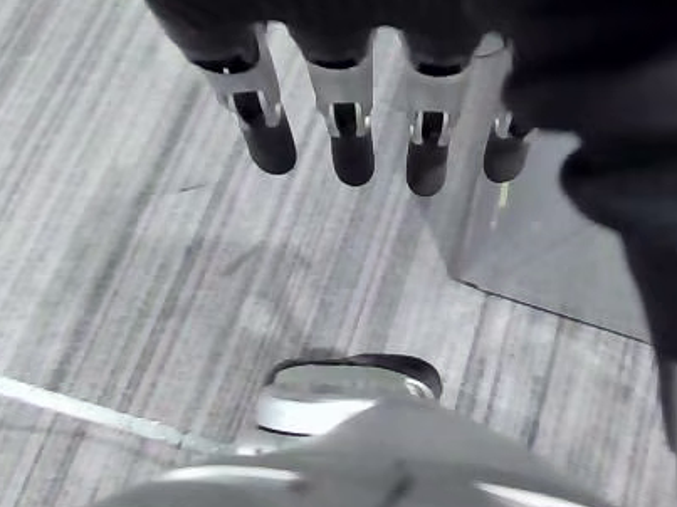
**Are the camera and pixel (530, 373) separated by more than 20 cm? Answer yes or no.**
yes

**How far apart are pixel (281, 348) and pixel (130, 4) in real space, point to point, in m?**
0.48

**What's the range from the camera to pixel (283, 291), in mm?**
607

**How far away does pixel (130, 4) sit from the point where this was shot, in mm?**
701

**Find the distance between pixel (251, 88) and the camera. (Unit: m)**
0.14

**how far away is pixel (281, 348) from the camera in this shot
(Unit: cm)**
59

